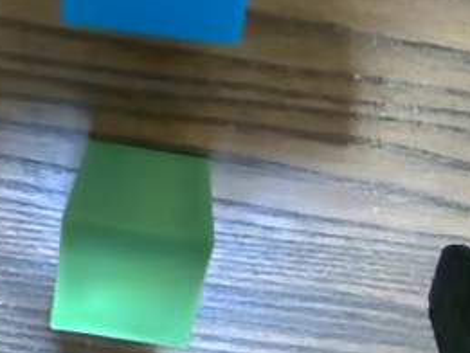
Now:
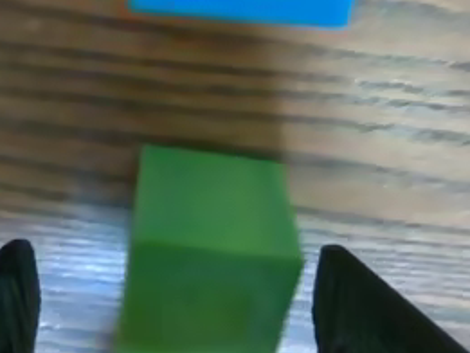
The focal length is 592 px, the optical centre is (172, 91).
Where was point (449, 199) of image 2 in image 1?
[360, 196]
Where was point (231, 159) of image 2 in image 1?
[165, 155]
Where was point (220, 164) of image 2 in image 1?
[154, 160]
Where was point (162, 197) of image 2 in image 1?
[98, 185]
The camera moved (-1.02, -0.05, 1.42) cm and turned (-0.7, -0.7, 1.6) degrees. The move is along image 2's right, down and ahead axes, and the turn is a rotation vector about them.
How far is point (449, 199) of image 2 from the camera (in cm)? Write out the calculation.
Same point in image 1: (360, 196)
Lens distortion: small
Without the rotation = (360, 196) rotated by (0.7, 0.7, -1.6) degrees = (370, 184)
Shift in x = 370 - 449 = -79 px
Pixels from centre = 370 - 172 = 198 px
Depth = (focal length · move right - pixels from centre · move ahead) / shift = (592 · (-1.02) - 198 · 1.42) / (-79) = (-603.84 - 281.16) / (-79) = -885 / (-79) = 11.2 cm
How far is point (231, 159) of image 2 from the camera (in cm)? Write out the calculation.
Same point in image 1: (165, 155)
Lens distortion: small
Without the rotation = (165, 155) rotated by (0.7, 0.7, -1.6) degrees = (174, 148)
Shift in x = 174 - 231 = -57 px
Pixels from centre = 174 - 172 = 2 px
Depth = (focal length · move right - pixels from centre · move ahead) / shift = (592 · (-1.02) - 2 · 1.42) / (-57) = (-603.84 - 2.84) / (-57) = -606.68 / (-57) = 10.6 cm
